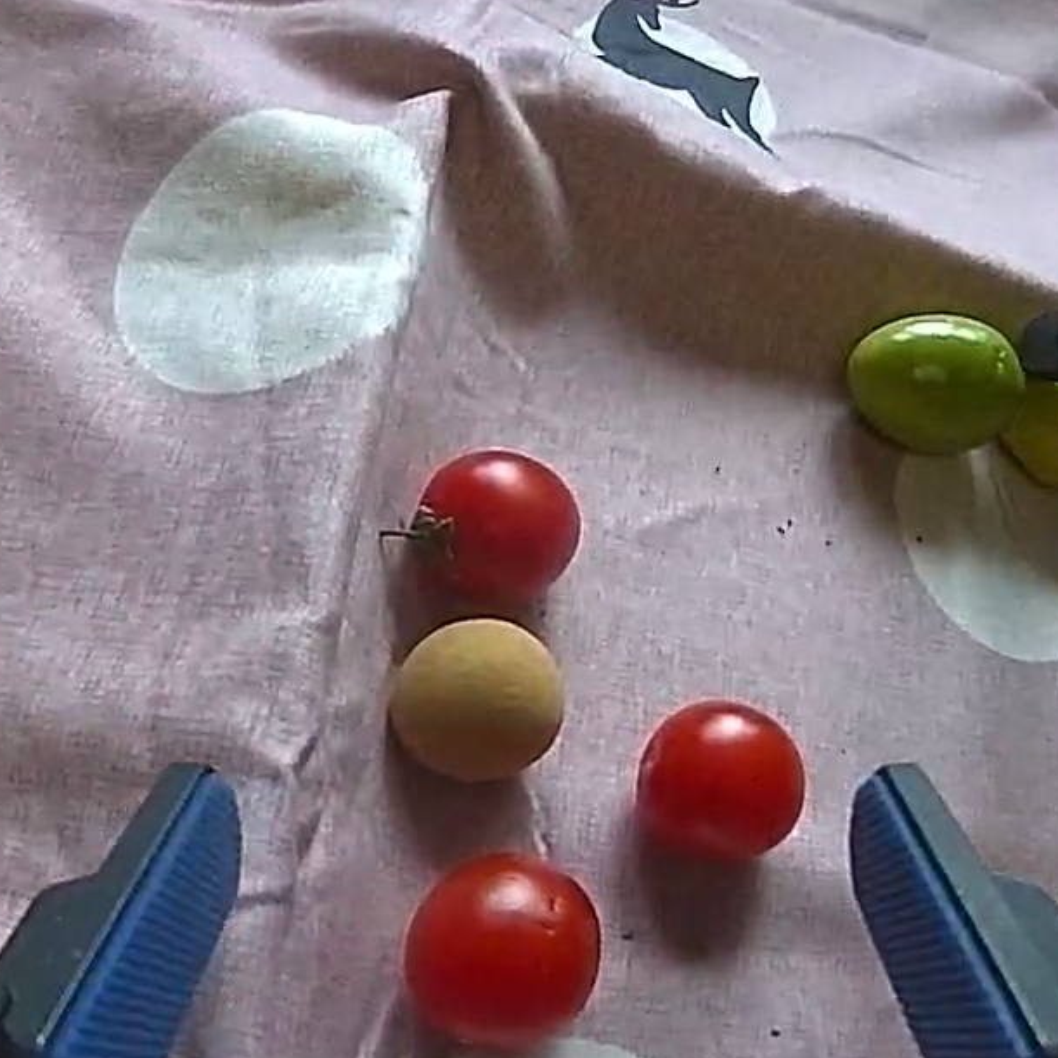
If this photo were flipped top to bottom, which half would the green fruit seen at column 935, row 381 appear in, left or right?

right

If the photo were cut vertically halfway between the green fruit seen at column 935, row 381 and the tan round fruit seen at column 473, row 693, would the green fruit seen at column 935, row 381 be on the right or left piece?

right

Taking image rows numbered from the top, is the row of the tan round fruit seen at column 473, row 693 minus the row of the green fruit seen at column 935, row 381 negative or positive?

positive

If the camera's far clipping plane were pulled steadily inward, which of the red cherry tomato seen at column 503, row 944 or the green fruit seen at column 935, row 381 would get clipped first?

the green fruit

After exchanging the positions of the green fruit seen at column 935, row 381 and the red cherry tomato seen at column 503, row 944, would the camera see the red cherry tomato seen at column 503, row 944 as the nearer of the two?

no

